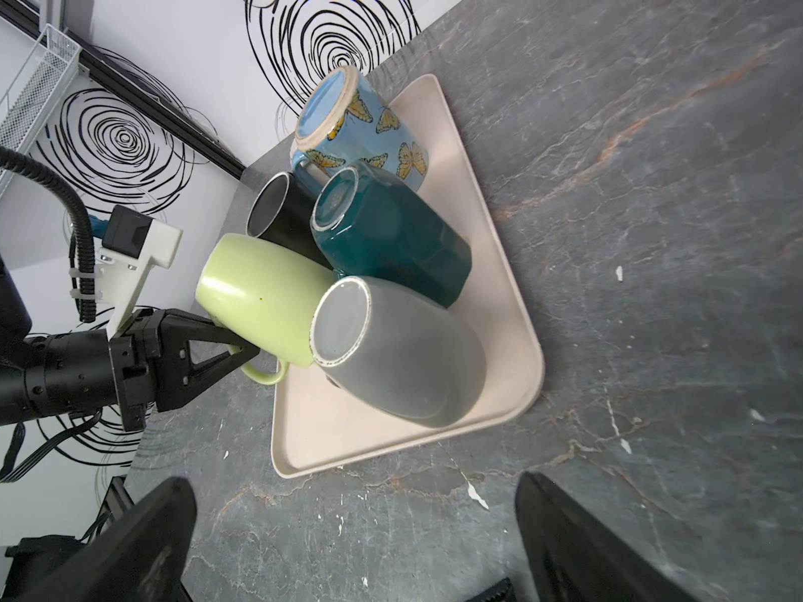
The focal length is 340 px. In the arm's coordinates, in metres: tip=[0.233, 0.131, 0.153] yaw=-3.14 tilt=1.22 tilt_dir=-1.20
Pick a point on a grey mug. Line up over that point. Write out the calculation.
Grey mug: pixel (403, 359)
Going straight down, the gripper lands at: (538, 514)
Error right in the image ~ -0.025 m
Error up in the image ~ 0.068 m
Image right, in the arm's axes = (cos(yaw), sin(yaw)) = (cos(-3.14), sin(-3.14)) = (-1.000, -0.002)
Image up, in the arm's axes = (-sin(yaw), cos(yaw)) = (0.002, -1.000)
Move = error right * image right + error up * image up = -0.025 * (-1.000, -0.002) + 0.068 * (0.002, -1.000) = (0.025, -0.068) m
Target = tip + move = (0.233, 0.131) + (0.025, -0.068) = (0.258, 0.063) m
Distance to move = sqrt(0.025**2 + (-0.068)**2) = 0.072 m
Lined up to begin with (within 0.02 m)? 0.072 >= 0.02, so no
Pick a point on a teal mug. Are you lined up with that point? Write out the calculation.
Teal mug: pixel (393, 235)
Going straight down, the gripper lands at: (538, 514)
Error right in the image ~ -0.017 m
Error up in the image ~ 0.145 m
Image right, in the arm's axes = (cos(yaw), sin(yaw)) = (cos(-3.14), sin(-3.14)) = (-1.000, -0.002)
Image up, in the arm's axes = (-sin(yaw), cos(yaw)) = (0.002, -1.000)
Move = error right * image right + error up * image up = -0.017 * (-1.000, -0.002) + 0.145 * (0.002, -1.000) = (0.017, -0.145) m
Target = tip + move = (0.233, 0.131) + (0.017, -0.145) = (0.250, -0.014) m
Distance to move = sqrt(0.017**2 + (-0.145)**2) = 0.146 m
Lined up (within 0.02 m)? 0.146 >= 0.02, so no
